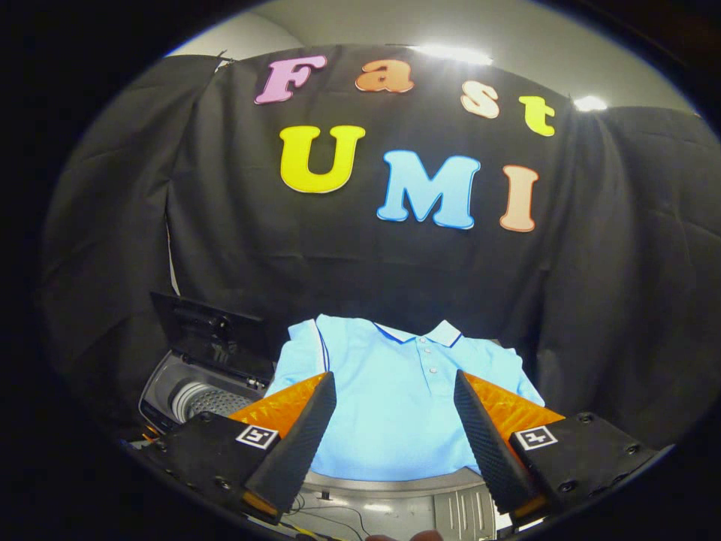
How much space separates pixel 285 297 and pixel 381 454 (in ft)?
3.005

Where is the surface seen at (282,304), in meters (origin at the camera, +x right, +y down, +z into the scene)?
(-0.348, 0.166, 1.035)

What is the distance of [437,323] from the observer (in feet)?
3.305

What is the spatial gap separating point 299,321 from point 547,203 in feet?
3.925

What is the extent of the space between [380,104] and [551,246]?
0.923 meters

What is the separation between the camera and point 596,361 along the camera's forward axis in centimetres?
48.3

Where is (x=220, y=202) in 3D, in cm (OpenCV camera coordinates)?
(-57.7, -31.3, 84.4)

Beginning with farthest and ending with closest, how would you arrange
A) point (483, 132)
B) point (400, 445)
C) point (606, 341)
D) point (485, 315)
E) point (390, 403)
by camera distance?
point (485, 315), point (483, 132), point (606, 341), point (390, 403), point (400, 445)

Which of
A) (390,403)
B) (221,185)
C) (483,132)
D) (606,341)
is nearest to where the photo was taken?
(390,403)

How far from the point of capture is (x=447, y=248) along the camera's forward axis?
2.895 feet

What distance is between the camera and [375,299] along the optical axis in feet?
3.324

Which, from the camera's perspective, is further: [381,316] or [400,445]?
[381,316]

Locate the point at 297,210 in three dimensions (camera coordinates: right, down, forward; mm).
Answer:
(-253, -268, 916)

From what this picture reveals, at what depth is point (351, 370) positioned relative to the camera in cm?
30.2

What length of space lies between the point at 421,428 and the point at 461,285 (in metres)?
0.804

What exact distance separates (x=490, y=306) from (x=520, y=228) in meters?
0.395

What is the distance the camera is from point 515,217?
77.8 cm

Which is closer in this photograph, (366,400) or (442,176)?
(366,400)

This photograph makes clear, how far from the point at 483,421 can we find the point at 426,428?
179mm

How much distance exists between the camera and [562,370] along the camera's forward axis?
0.617m

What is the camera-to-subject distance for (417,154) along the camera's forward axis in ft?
2.567

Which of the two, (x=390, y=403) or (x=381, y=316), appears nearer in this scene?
(x=390, y=403)

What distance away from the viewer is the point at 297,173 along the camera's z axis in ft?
2.822
